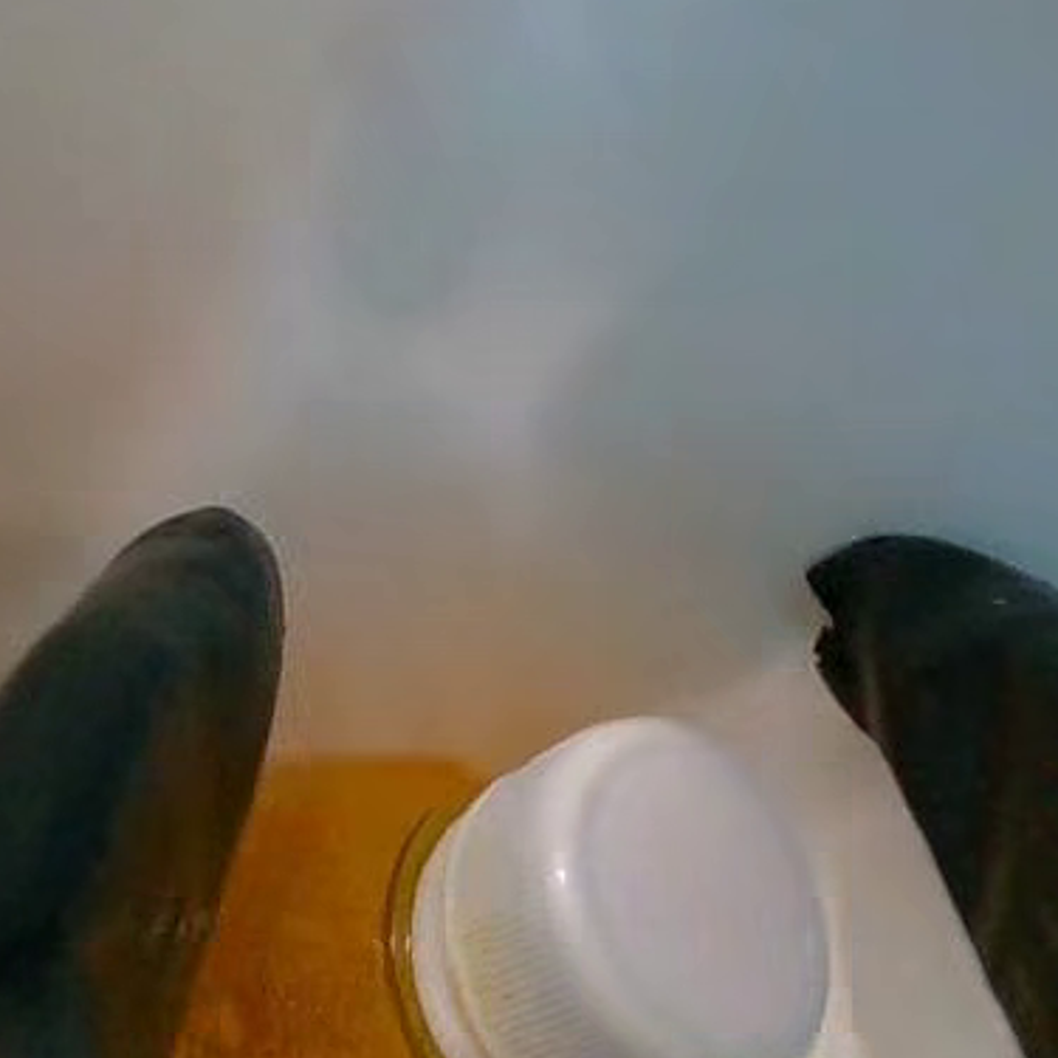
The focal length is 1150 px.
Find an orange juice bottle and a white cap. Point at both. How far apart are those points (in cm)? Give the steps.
Orange juice bottle: at (464, 1000), depth ≈ 8.4 cm
White cap: at (619, 957), depth ≈ 7.6 cm
Offset in the image plane ≈ 1.2 cm
Depth offset = 8.4 - 7.6 = 0.8 cm
Straight-line distance = sqrt(offset in the image plane^2 + depth offset^2) = sqrt(1.2^2 + 0.8^2) = 1.4 cm
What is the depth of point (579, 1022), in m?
0.08
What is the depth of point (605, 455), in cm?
9.9
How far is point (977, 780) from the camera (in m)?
0.09
